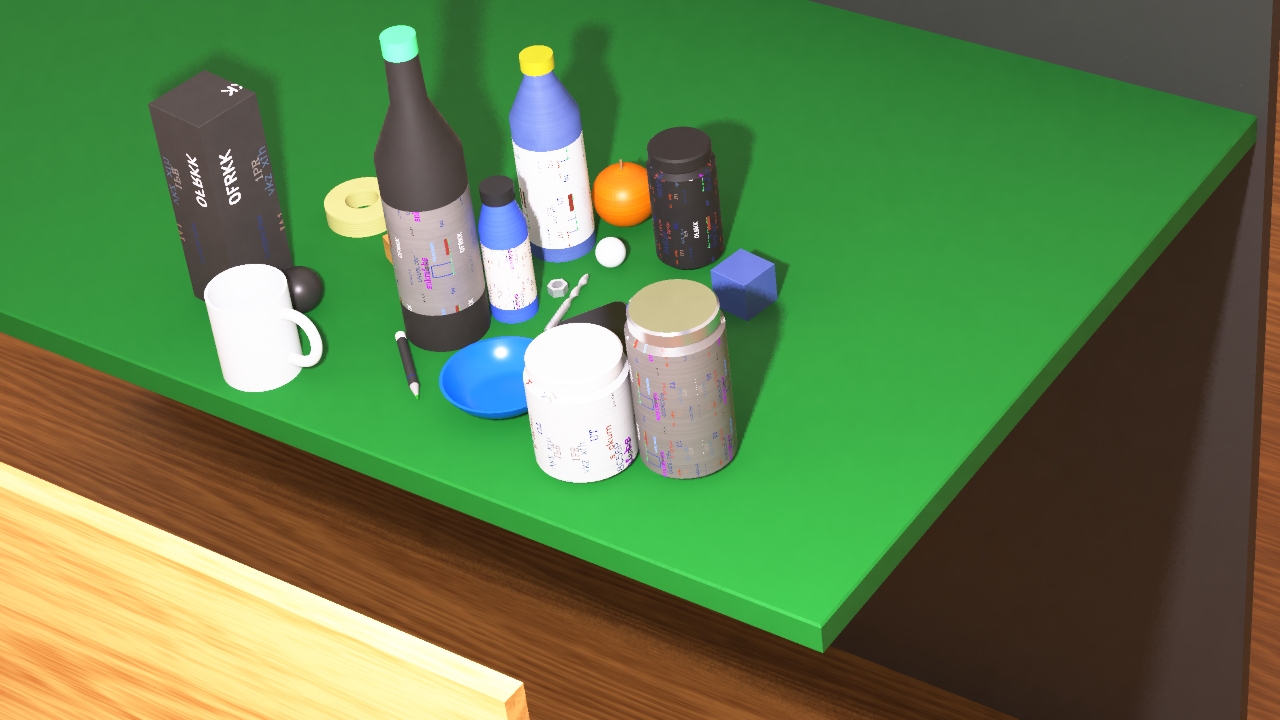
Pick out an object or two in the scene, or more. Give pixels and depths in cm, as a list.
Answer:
- mug [258, 328]: 241.2 cm
- jar [580, 403]: 225.3 cm

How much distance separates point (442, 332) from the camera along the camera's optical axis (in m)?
2.458

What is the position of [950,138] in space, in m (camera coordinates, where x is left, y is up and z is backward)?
(-0.292, 0.209, -2.657)

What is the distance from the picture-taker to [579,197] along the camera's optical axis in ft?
8.297

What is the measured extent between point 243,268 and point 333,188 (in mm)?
225

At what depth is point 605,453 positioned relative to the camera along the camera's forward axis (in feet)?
7.514

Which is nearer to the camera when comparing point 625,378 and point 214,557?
point 214,557

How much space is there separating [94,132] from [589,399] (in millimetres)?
796

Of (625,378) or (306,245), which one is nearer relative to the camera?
(625,378)

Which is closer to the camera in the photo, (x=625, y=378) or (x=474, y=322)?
(x=625, y=378)

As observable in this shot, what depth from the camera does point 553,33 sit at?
9.440 feet

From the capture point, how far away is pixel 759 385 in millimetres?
2391

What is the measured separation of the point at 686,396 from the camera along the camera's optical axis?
2243 millimetres

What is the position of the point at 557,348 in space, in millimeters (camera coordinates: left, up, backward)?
(67, 9, -2281)

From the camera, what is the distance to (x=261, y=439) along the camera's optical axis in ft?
12.772

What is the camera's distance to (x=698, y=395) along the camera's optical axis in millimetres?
2245

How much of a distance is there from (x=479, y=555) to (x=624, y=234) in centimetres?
115.1

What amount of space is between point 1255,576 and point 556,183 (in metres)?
1.354
